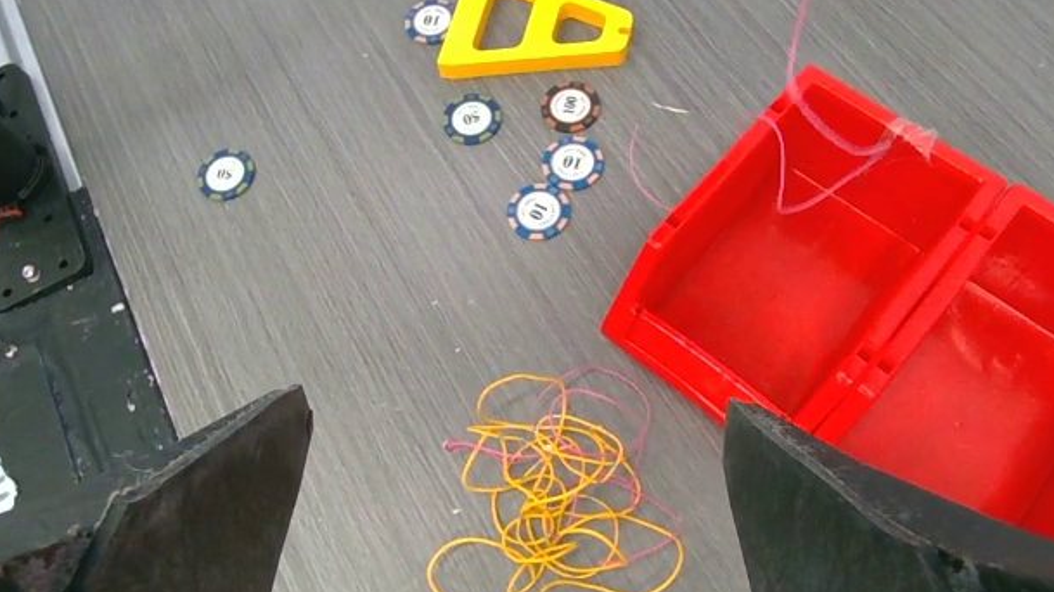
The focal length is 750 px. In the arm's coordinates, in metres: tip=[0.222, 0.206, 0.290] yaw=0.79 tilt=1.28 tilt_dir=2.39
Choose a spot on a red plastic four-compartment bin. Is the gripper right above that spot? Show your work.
Red plastic four-compartment bin: at (923, 315)
Spot straight below the gripper: (562, 556)
Gap right in the picture ~ 0.175 m
Gap up in the picture ~ 0.099 m
Picture right, in the arm's axes = (cos(yaw), sin(yaw)) = (cos(0.79), sin(0.79)) = (0.704, 0.710)
Picture up, in the arm's axes = (-sin(yaw), cos(yaw)) = (-0.710, 0.704)
Move = gap right * picture right + gap up * picture up = 0.175 * (0.704, 0.710) + 0.099 * (-0.710, 0.704) = (0.053, 0.194) m
New position = tip + move = (0.222, 0.206) + (0.053, 0.194) = (0.275, 0.400) m
Distance to move = sqrt(0.053**2 + 0.194**2) = 0.201 m
Lined up (within 0.02 m)? 0.201 >= 0.02, so no
